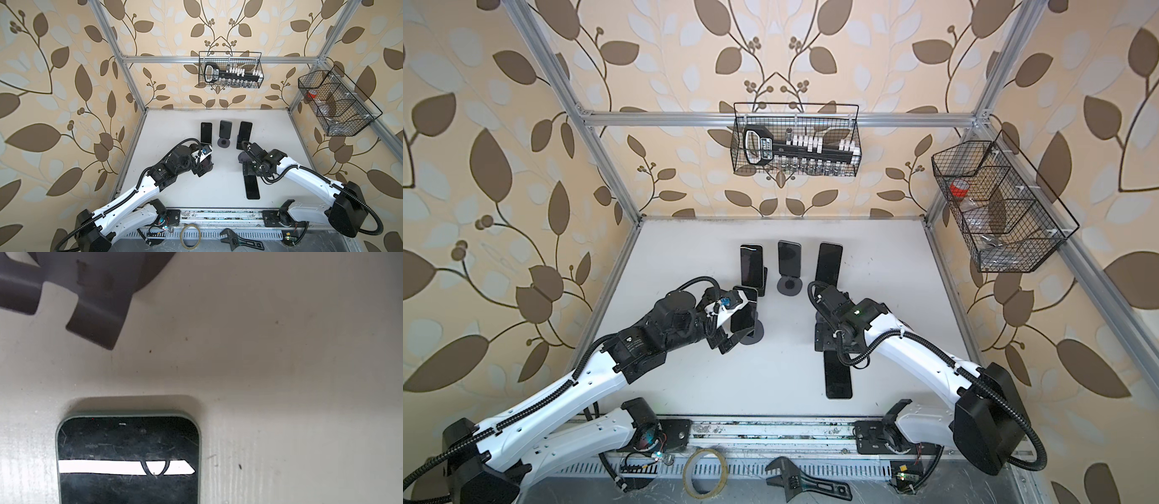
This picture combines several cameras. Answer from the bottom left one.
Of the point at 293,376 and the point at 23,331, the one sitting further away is the point at 293,376.
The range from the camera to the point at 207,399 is 171 mm.
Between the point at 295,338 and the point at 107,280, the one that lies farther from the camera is the point at 295,338.
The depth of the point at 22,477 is 157 mm.
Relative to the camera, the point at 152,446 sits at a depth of 160 mm.
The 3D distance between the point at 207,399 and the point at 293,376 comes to 41 mm.
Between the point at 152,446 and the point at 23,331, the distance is 82 mm.
